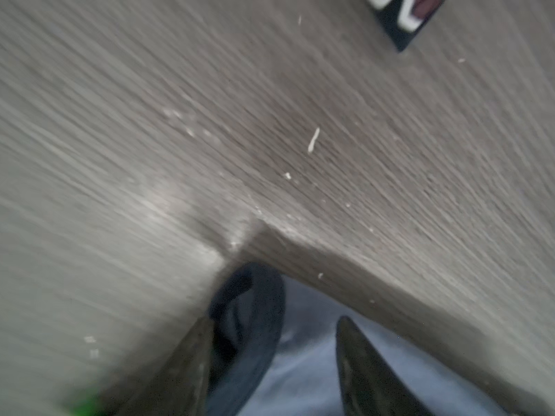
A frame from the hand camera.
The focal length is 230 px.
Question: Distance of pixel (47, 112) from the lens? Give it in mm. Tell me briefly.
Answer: About 85mm.

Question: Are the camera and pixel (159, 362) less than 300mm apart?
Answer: Yes

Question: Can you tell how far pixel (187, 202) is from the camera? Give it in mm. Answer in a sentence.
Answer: It's roughly 104mm from the lens.

